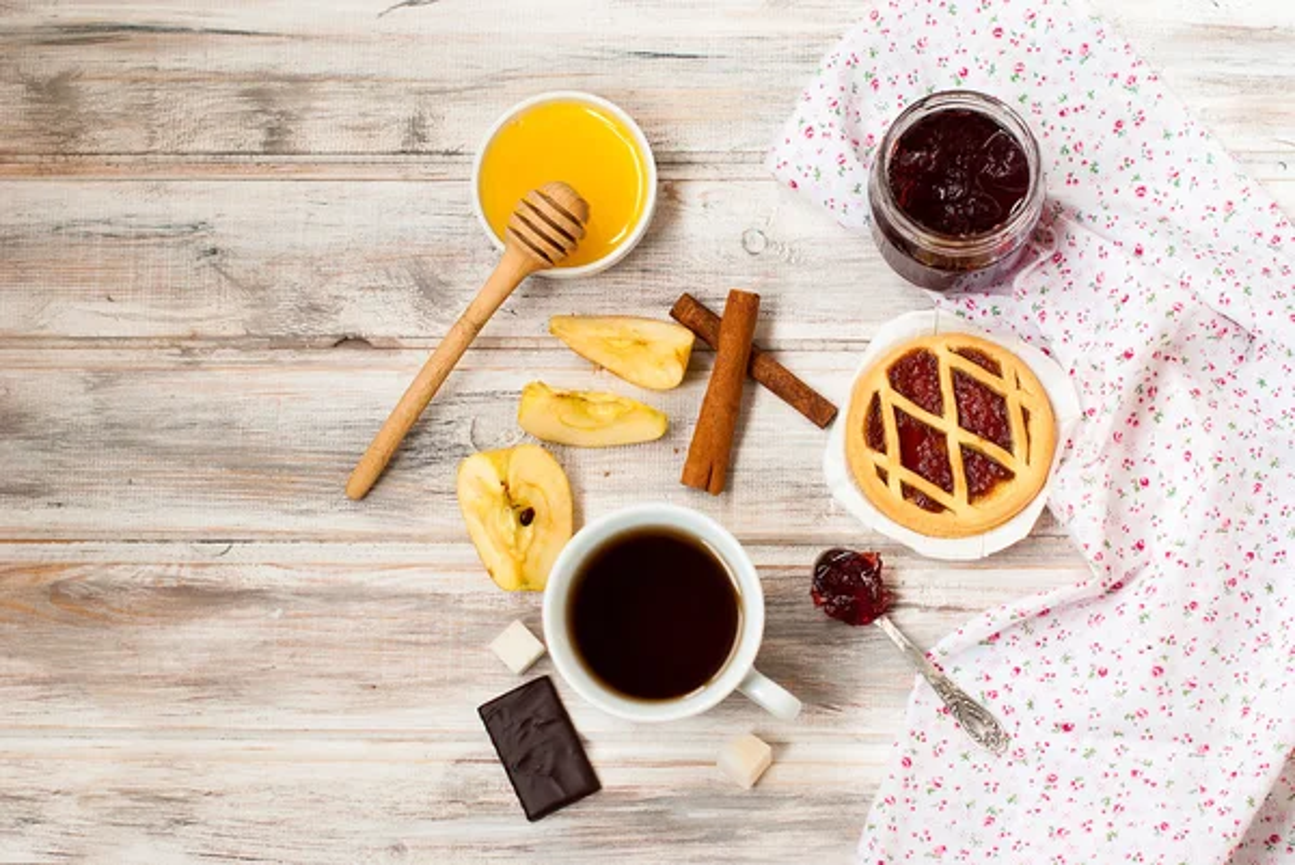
Between the white paper baking cup at column 909, row 536 and the wooden honey dipper at column 519, row 262, the distance is 21.2 cm.
Taking its longest dimension, the silver teaspoon measures about 11.9 cm.
The physical length of the cinnamon stick at column 721, row 395 comes to roughly 9.0 cm.
A grasp on the white paper baking cup at column 909, row 536 requires a jaw opening of about 10.5 cm.
For the white coffee cup at column 739, row 654, the width is 9.2 cm.
Lengthwise, the wooden honey dipper comes in at around 16.7 cm.
Side to side, the width of the lattice tart is about 9.1 cm.
